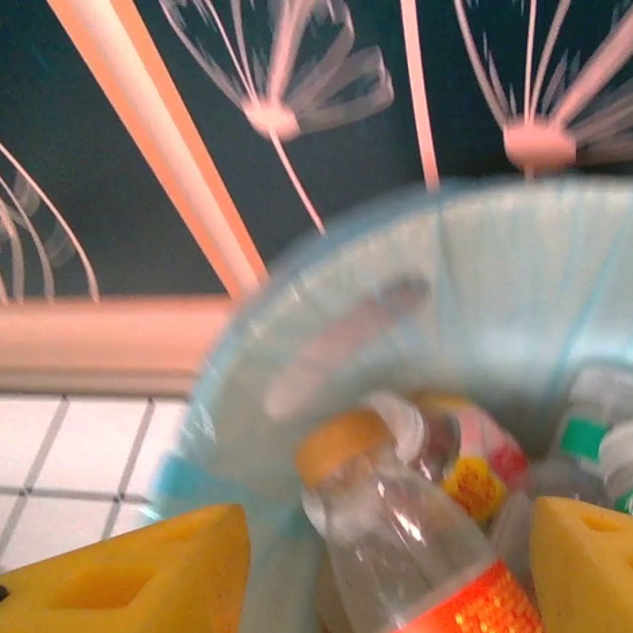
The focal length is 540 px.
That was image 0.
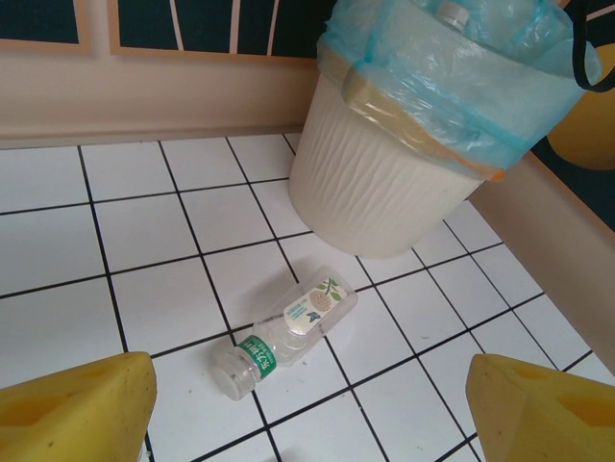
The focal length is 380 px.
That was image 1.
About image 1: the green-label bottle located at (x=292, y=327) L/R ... left
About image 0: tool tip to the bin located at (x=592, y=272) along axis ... 14.7 cm
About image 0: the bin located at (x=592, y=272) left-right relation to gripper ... right
